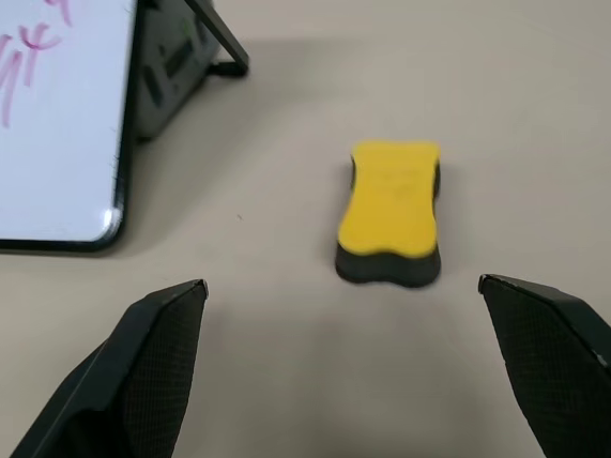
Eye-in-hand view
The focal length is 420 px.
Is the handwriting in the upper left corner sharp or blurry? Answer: Somewhat blurry
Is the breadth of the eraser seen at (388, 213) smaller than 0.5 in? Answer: no
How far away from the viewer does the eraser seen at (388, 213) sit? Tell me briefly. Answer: I'd say 5.7 in.
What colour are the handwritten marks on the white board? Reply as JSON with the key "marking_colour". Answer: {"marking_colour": "pink"}
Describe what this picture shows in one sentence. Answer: A yellow and black eraser sits on a pale surface between two dark gripper fingers, with part of a dark-framed whiteboard and a grey device at the upper left.
